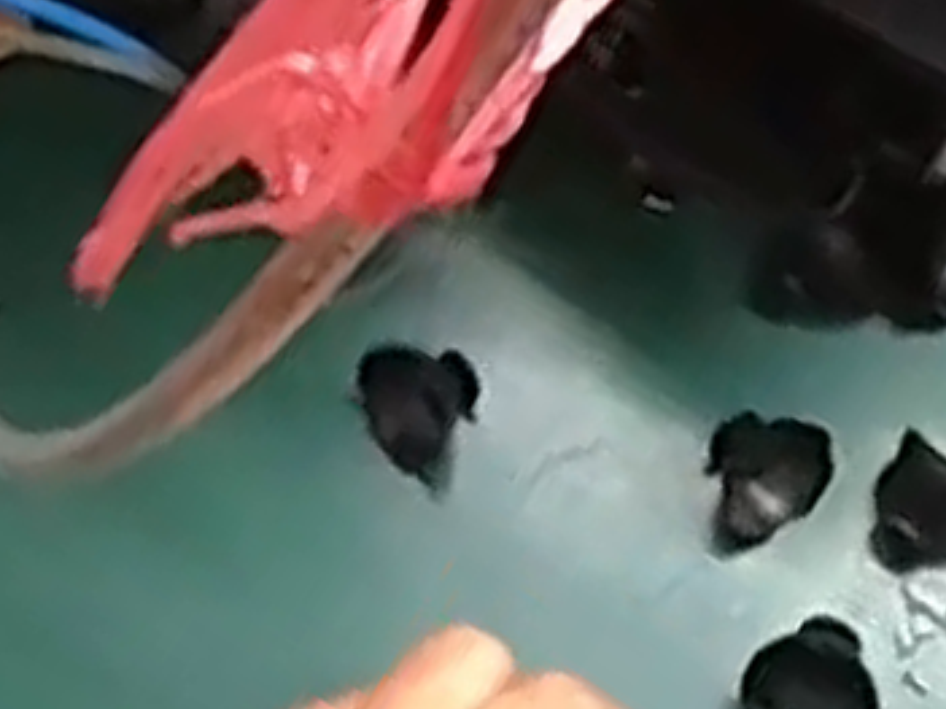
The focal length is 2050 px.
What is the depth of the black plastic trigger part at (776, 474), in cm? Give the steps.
Opposite edges: (748, 410), (747, 552)
Real span ≈ 3.0 cm
Apparent span = √((748 - 747)² + (552 - 410)²) = 142 px
Depth = focal length · real span / apparent span = 2050 · 3.0 / 142 = 43.3 cm
